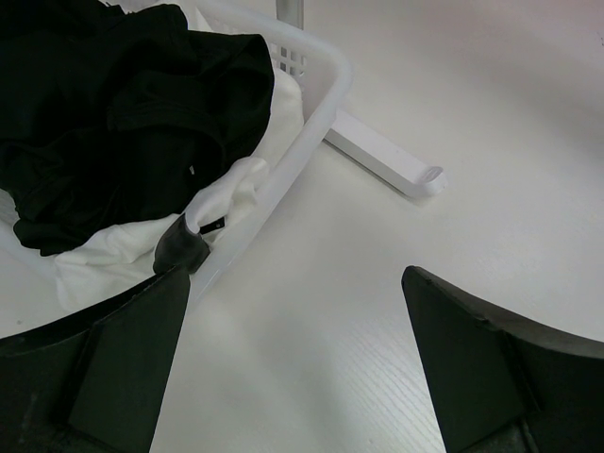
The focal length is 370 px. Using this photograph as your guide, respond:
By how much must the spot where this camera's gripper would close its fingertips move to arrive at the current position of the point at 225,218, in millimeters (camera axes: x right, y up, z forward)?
(-48, 27, 83)

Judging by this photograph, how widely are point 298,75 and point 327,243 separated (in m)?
0.152

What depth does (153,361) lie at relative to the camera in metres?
0.113

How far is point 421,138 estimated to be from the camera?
1.267ft

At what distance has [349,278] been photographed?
0.328 meters

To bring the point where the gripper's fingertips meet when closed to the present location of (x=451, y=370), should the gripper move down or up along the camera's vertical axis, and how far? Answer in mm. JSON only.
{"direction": "down", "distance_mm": 21}

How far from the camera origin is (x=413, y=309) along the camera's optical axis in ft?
0.462

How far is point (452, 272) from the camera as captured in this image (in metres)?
0.327

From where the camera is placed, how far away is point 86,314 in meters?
0.093

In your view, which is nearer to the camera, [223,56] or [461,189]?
[223,56]

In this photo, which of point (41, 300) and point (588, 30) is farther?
point (588, 30)

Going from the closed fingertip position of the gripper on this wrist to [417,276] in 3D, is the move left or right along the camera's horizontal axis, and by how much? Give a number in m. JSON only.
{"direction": "right", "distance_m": 0.044}

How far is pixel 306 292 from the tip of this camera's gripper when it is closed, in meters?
0.179

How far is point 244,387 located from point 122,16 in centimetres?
26.9

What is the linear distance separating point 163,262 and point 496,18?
49.3 cm

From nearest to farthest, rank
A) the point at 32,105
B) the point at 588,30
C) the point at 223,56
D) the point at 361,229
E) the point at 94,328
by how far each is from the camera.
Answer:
the point at 94,328, the point at 32,105, the point at 223,56, the point at 361,229, the point at 588,30

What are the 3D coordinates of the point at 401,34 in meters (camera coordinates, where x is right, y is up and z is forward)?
(0.121, 0.241, 0.450)

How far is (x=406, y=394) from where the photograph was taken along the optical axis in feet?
0.948

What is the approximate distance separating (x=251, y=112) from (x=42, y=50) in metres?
0.121

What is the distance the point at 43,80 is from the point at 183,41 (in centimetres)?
8.0

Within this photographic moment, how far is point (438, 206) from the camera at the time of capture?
13.92 inches

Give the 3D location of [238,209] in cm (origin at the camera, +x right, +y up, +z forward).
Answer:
(-4.1, 1.3, 23.3)

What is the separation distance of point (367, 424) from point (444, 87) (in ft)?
1.166

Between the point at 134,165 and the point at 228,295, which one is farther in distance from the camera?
the point at 228,295

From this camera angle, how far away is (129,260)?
0.223 m

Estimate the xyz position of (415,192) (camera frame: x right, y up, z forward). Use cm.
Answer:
(10.5, 3.6, 34.4)

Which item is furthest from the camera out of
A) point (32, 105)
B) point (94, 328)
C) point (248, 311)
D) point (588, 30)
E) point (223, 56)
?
point (588, 30)
